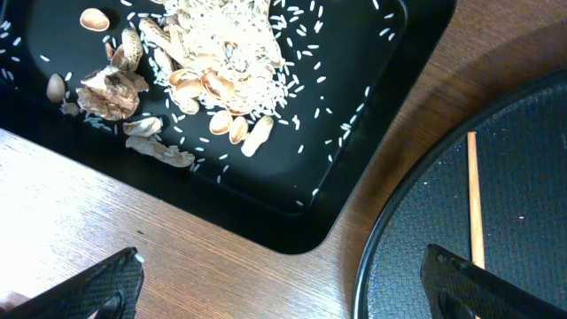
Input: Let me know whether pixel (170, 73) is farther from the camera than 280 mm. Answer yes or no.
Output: no
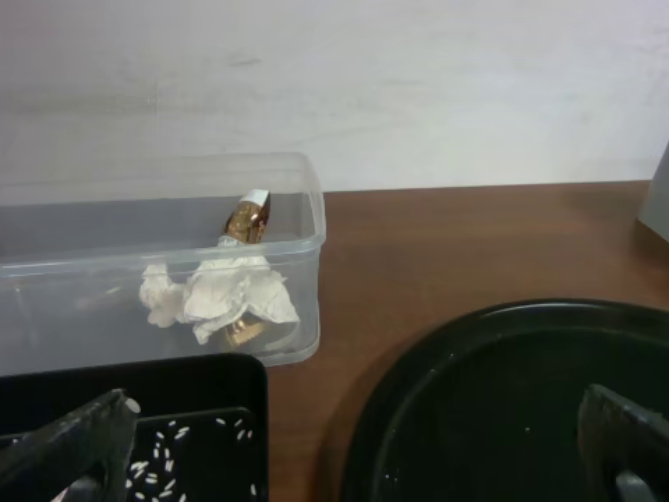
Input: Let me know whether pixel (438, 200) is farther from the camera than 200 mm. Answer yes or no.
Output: yes
